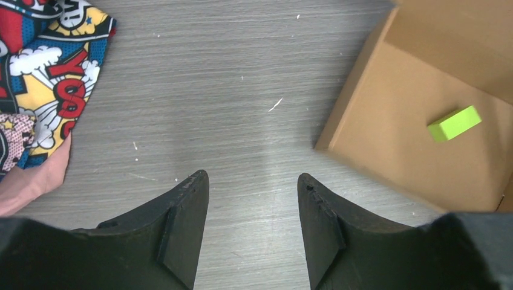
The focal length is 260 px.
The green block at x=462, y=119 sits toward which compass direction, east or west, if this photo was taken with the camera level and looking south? west
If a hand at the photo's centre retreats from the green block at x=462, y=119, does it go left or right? left
